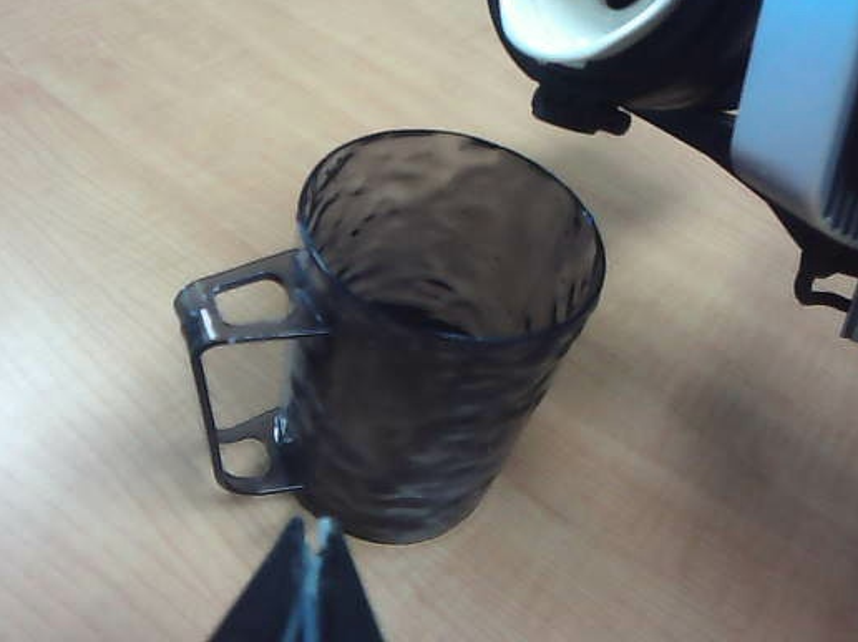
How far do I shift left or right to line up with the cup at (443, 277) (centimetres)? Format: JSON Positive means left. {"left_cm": -2.8}
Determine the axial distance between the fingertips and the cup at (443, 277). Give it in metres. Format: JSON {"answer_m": 0.142}
